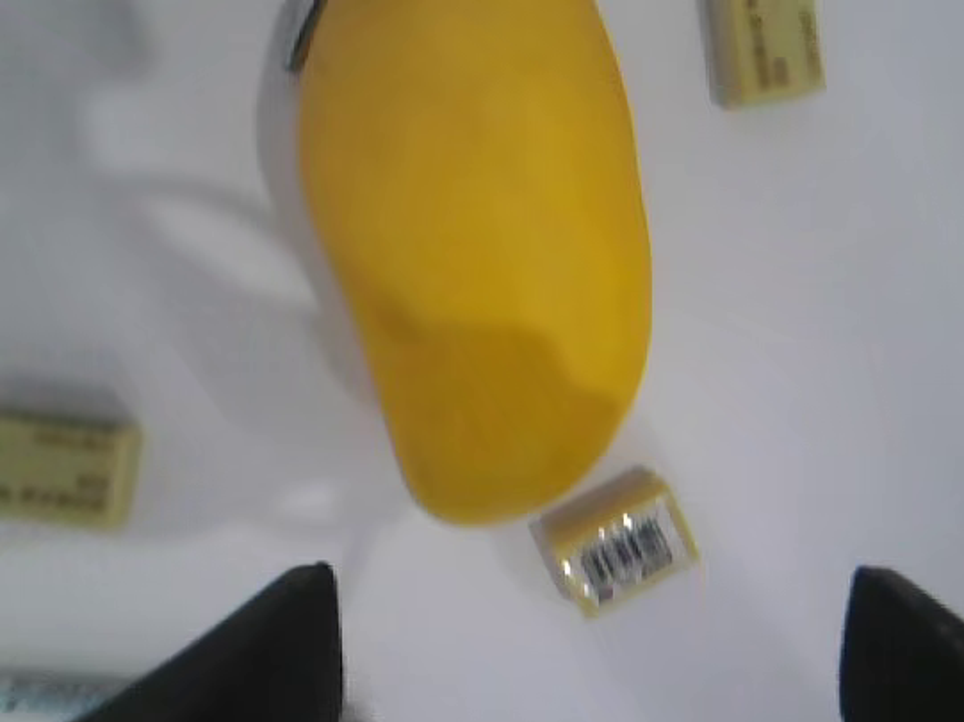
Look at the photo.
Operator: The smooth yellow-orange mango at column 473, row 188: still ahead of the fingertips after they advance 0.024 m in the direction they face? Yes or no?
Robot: yes
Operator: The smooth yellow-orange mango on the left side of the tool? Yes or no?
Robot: yes
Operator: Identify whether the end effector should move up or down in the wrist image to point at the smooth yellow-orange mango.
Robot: up
